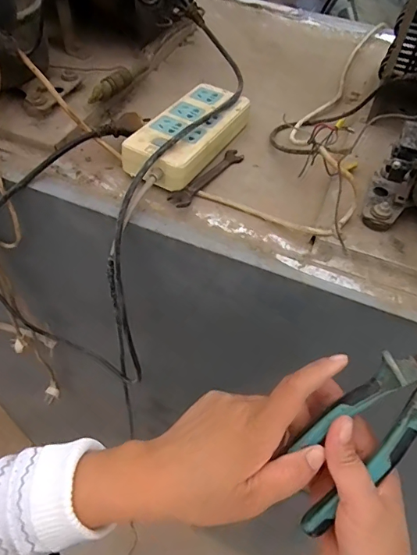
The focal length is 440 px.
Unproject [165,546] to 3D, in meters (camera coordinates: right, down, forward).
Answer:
(-0.172, 1.066, 1.729)

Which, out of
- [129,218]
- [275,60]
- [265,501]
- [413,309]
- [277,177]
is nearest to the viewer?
[265,501]

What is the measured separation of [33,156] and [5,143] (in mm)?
44

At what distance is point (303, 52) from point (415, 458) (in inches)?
28.67

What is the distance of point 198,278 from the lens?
1.559 feet

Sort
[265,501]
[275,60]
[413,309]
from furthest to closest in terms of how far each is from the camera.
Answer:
[275,60] > [413,309] > [265,501]

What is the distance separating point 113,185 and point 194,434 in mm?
290

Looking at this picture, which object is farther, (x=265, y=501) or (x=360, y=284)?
(x=360, y=284)

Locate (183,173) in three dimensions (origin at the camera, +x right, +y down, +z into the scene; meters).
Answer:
(-0.026, -0.109, 0.456)

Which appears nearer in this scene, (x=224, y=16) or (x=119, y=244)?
(x=119, y=244)

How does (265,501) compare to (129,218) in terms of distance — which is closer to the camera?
(265,501)

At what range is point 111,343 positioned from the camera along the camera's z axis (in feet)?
2.188

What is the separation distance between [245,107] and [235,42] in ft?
0.824

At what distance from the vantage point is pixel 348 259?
0.431m

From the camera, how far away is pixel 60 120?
0.529m

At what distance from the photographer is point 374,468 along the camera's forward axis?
292 millimetres

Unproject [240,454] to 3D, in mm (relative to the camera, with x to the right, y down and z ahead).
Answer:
(22, 119, 293)

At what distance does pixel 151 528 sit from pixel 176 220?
165.8cm

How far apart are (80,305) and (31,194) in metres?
0.205

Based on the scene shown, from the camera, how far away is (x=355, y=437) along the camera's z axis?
313 millimetres

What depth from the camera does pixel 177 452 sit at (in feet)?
0.982

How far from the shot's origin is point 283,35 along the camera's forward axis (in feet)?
2.480

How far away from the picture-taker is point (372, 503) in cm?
27.5
